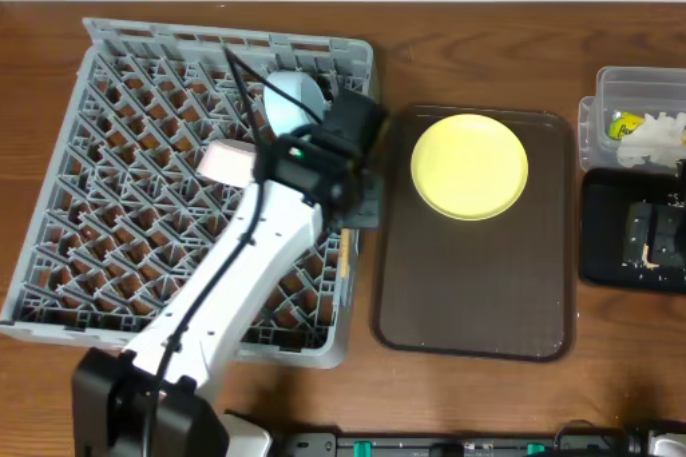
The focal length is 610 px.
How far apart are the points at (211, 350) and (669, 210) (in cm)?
48.7
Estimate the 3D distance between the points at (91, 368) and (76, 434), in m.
0.064
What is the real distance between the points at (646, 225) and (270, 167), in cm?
41.6
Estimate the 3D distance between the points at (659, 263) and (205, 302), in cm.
46.6
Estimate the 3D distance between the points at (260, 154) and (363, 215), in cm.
20.0
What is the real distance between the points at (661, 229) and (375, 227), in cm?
31.2
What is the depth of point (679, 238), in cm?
64.2
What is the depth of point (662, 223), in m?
0.655
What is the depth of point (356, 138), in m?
0.591
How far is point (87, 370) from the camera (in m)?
0.406
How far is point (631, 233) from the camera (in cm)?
67.5
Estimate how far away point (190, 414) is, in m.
0.396
